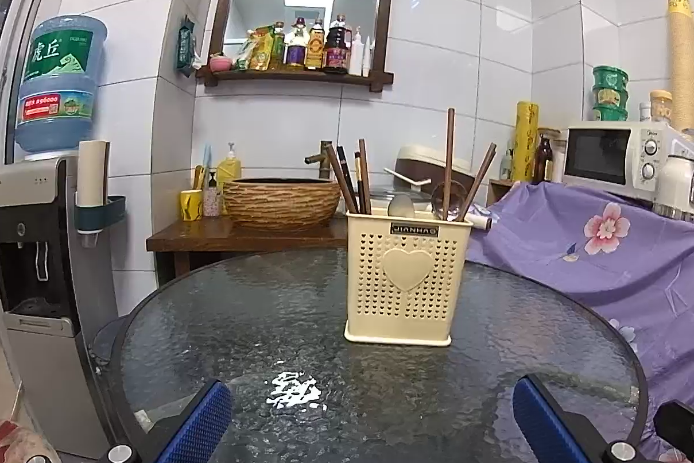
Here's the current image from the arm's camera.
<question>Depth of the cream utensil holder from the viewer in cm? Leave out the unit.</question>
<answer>40.7</answer>
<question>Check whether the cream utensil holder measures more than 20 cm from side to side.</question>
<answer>no</answer>
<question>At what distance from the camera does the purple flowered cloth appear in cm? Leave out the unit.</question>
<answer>62.4</answer>
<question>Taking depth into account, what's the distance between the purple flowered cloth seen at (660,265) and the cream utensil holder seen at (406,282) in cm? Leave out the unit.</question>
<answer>67.7</answer>
